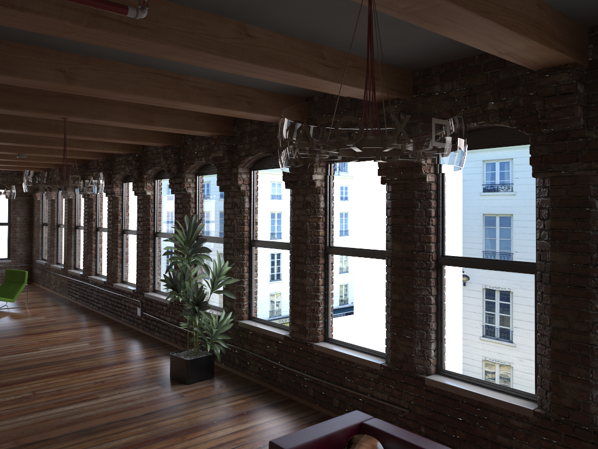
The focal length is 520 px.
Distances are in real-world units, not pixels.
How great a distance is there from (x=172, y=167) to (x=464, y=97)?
195 inches

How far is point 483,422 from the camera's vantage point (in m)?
4.10

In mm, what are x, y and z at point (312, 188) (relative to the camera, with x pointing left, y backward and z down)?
(-153, -5758, -134)

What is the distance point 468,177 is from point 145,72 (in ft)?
9.71

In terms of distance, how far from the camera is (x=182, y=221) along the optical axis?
8.00 metres

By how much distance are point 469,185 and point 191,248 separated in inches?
136

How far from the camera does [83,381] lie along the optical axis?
643 cm

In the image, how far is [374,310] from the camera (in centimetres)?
522

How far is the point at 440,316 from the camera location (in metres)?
4.60

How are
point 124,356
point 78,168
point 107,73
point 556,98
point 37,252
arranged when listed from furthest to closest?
1. point 37,252
2. point 78,168
3. point 124,356
4. point 107,73
5. point 556,98

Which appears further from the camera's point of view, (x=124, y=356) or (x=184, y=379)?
(x=124, y=356)

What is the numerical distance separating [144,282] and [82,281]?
10.7 feet

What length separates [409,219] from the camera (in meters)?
4.68

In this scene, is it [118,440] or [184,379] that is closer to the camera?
[118,440]

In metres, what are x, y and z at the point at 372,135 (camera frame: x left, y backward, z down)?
(-0.26, -1.85, -0.23)

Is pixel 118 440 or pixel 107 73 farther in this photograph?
pixel 118 440

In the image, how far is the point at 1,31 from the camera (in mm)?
3669

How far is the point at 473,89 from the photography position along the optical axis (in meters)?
4.17

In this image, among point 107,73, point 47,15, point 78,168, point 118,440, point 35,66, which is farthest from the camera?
point 78,168

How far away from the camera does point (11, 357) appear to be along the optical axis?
7445 mm

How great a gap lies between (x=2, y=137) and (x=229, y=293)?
431 centimetres

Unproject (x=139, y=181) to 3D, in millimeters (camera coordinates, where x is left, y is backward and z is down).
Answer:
(2831, -9169, -337)

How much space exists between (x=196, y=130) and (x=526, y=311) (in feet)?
14.2
